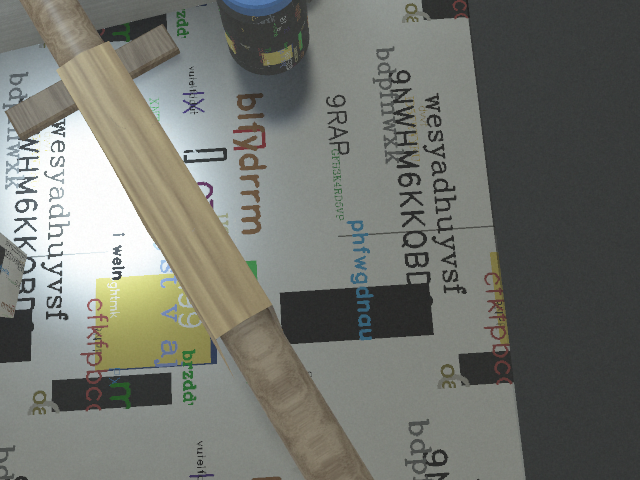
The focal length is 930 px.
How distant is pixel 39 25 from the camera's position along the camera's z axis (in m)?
0.509

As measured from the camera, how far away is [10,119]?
813 mm

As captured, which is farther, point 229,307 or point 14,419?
point 14,419

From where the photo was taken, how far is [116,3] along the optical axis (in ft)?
2.683

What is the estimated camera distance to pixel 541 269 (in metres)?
1.486

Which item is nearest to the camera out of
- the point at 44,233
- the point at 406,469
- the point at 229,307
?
the point at 229,307

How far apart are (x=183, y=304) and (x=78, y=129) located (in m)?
0.188

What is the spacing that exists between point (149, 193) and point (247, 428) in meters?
0.323

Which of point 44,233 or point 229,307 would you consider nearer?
point 229,307

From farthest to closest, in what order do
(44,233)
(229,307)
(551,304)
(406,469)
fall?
(551,304), (44,233), (406,469), (229,307)

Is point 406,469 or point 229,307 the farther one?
point 406,469

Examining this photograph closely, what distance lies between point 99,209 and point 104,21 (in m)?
0.176

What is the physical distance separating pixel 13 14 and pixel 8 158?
0.406 ft

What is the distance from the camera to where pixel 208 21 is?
2.783 feet

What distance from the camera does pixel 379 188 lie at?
0.796m

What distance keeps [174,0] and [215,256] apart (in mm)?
446

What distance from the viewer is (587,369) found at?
1438 millimetres

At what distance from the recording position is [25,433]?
74.5cm

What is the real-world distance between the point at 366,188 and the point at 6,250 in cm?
30.0

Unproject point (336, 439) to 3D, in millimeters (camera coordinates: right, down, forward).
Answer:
(8, 94, 436)

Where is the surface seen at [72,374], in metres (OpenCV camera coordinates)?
(-0.202, 0.110, 0.758)

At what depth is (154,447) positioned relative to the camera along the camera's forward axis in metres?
0.739

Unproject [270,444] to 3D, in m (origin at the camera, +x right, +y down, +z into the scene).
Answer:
(-0.039, 0.162, 0.737)
